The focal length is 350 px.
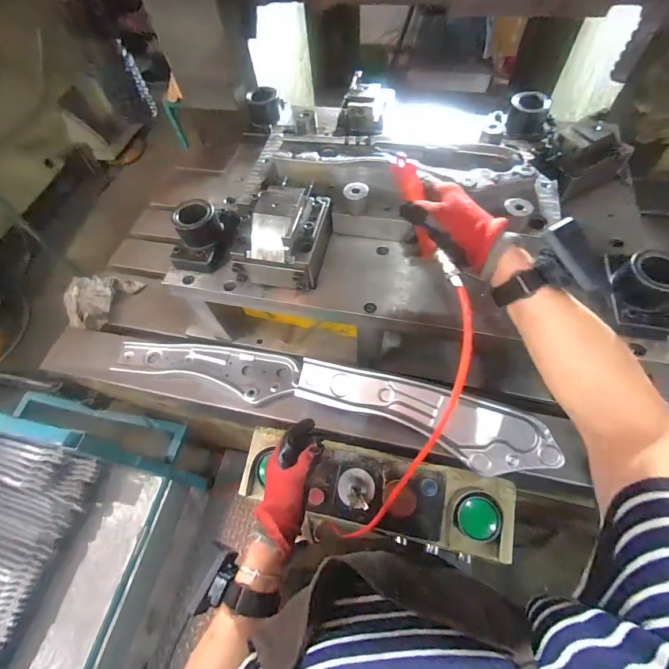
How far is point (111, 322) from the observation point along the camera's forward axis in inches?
32.65

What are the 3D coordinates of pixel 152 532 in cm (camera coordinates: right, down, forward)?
(-53.1, 57.7, 101.6)

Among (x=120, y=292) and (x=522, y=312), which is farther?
(x=120, y=292)

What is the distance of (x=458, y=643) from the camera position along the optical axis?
0.799 ft

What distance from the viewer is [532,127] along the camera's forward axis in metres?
0.702

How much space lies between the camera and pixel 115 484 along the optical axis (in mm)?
1073

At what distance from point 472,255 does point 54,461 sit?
111.7 centimetres

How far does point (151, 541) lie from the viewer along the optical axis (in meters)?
1.025

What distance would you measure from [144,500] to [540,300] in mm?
1164

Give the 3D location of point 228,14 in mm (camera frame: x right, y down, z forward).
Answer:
(-86, -262, 284)

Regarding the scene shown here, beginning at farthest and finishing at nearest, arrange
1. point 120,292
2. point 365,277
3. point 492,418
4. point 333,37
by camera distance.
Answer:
1. point 333,37
2. point 120,292
3. point 365,277
4. point 492,418

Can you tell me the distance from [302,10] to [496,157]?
3.346 ft

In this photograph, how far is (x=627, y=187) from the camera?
2.047ft

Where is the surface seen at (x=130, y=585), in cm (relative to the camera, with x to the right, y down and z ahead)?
(-55.9, 68.7, 95.4)

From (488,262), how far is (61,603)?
1.328m

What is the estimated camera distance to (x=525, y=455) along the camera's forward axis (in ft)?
1.793

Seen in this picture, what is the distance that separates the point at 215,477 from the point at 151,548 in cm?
37.4

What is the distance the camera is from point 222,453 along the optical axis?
1423 mm

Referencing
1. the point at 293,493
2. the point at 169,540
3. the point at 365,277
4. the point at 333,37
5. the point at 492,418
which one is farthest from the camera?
the point at 333,37

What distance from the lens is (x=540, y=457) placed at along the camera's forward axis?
0.540 metres

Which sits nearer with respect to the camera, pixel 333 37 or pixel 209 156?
pixel 209 156

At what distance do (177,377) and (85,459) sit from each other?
1.680 feet

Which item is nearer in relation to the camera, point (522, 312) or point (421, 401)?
point (522, 312)
